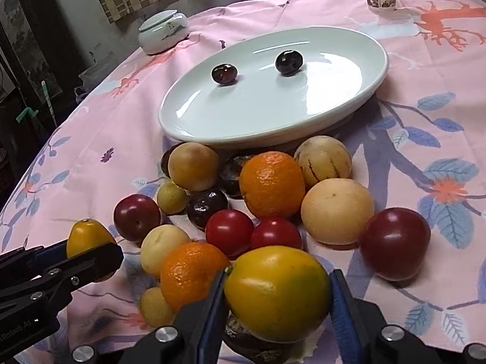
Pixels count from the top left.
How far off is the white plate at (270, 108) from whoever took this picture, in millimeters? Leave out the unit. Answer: 292
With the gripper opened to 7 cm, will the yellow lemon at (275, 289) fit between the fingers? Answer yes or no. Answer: yes
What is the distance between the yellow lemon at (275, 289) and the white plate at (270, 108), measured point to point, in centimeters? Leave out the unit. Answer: 23.1
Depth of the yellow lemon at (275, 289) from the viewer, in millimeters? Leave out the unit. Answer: 100
